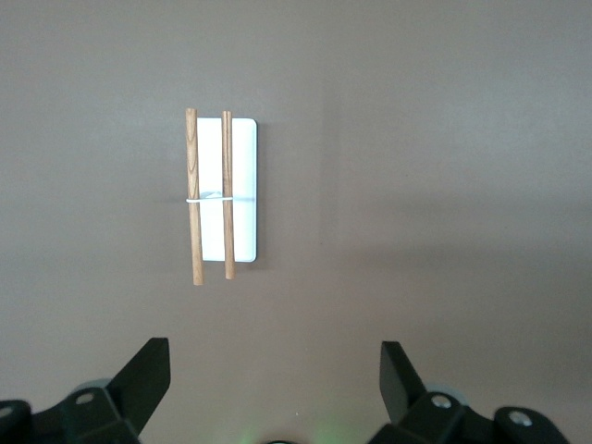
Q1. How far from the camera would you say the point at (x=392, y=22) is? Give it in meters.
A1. Its depth is about 0.552 m.

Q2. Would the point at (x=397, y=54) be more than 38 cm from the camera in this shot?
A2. yes

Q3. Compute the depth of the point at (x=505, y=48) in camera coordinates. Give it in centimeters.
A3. Roughly 55.2 cm from the viewpoint.

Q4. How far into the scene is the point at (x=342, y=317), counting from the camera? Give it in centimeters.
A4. 64.0 cm or so.

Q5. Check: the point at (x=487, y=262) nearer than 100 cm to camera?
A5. yes

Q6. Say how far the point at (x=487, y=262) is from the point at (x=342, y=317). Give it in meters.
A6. About 0.268 m apart.

